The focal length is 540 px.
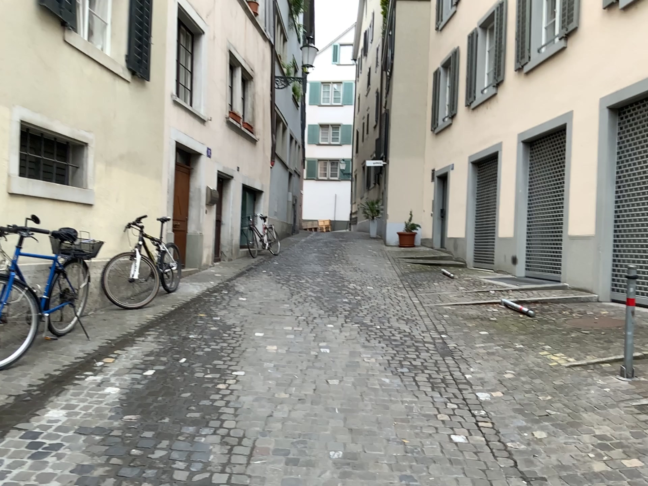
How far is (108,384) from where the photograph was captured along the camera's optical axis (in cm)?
378

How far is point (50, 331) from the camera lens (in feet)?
16.1

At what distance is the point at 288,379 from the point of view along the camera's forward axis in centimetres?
405

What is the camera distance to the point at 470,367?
4484mm

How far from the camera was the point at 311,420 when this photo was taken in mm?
3330

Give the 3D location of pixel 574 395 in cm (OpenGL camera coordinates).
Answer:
(180, -107, -379)

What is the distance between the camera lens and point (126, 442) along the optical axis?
2922mm

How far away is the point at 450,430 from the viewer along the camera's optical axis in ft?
10.7

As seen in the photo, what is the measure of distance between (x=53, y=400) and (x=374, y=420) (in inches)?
81.0

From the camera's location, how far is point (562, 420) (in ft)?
11.1

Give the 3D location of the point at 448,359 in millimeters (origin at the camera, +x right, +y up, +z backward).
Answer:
(1128, -1013, -4703)

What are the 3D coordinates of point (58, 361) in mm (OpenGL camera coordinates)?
(-2019, -920, -4180)

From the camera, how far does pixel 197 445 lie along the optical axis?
2.93 meters

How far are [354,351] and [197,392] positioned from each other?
1654 millimetres
